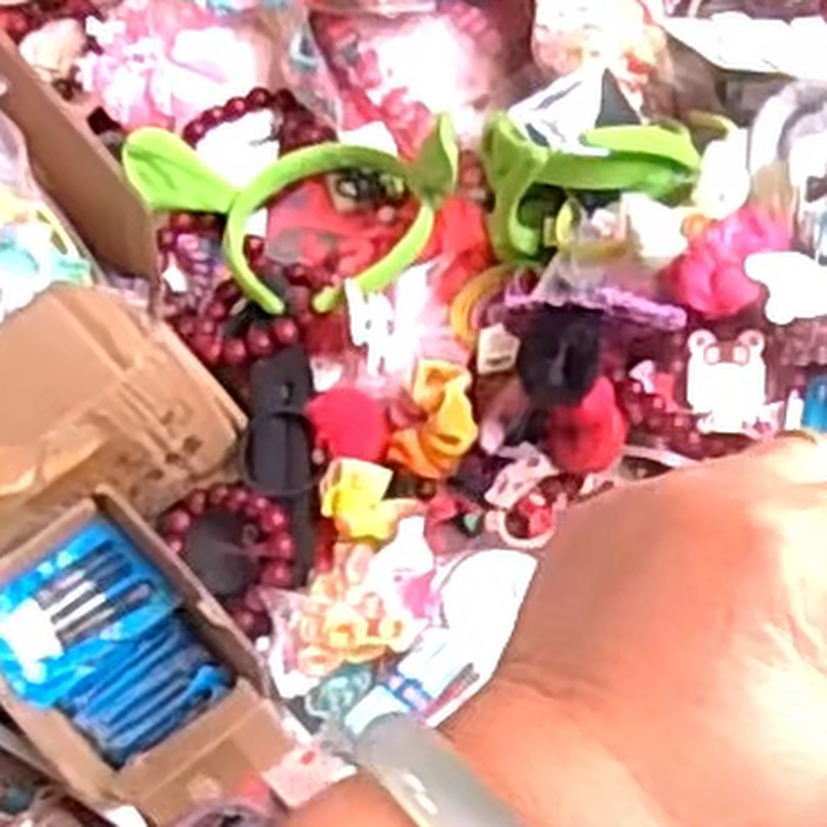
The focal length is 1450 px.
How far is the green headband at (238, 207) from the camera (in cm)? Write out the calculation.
Opposite edges: (127, 181), (458, 172)
Actual span ≈ 19.3 cm
Apparent span = sqrt((458 - 127)^2 + (181 - 172)^2) = 331 px
Distance = focal length * actual span / apparent span = 1450 * 19.3 / 331 = 84.5 cm
